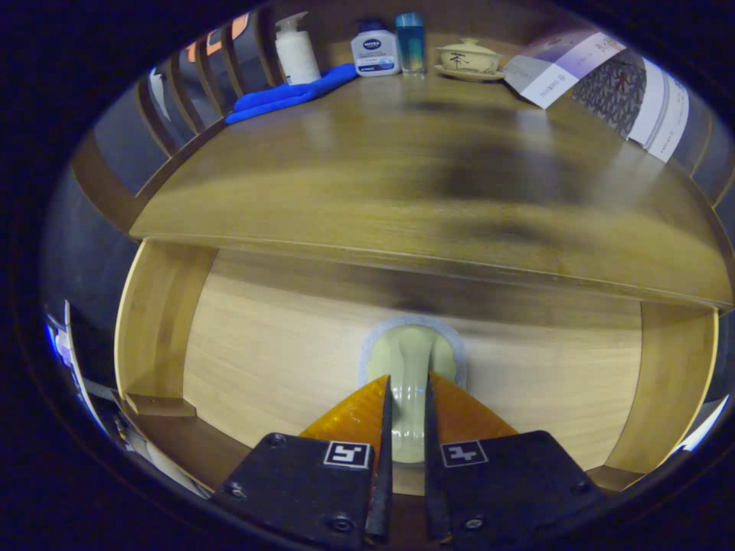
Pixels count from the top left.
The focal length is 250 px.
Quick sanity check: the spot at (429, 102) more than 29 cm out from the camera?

nope

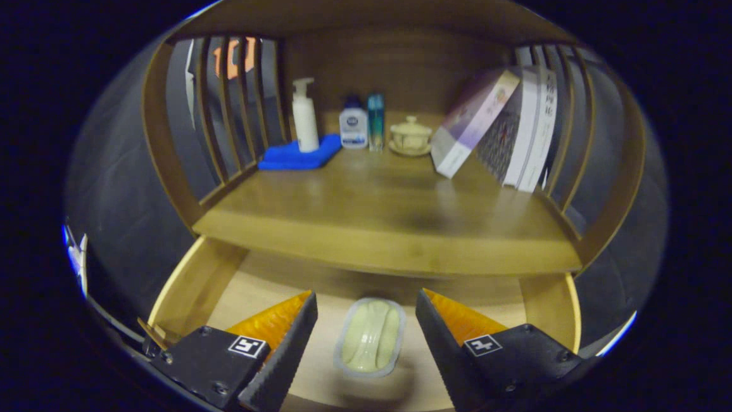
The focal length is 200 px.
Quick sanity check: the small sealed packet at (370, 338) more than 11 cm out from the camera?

yep

